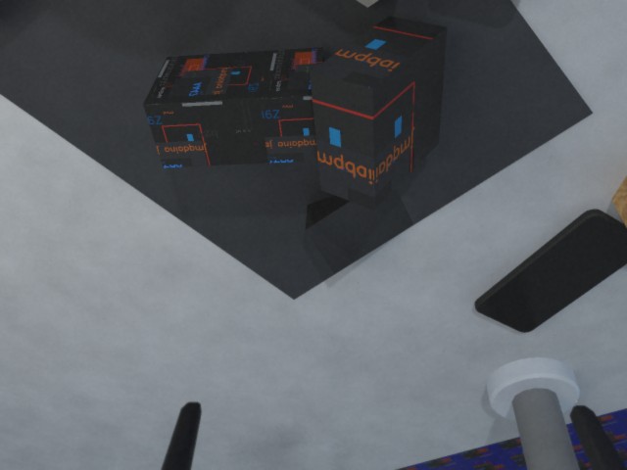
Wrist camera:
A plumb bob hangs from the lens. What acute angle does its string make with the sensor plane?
47°
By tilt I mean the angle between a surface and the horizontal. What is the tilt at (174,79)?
90°
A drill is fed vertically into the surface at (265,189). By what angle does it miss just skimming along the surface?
90°
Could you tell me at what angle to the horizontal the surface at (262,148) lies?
0°
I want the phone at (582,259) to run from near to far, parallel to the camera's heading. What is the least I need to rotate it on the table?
28°
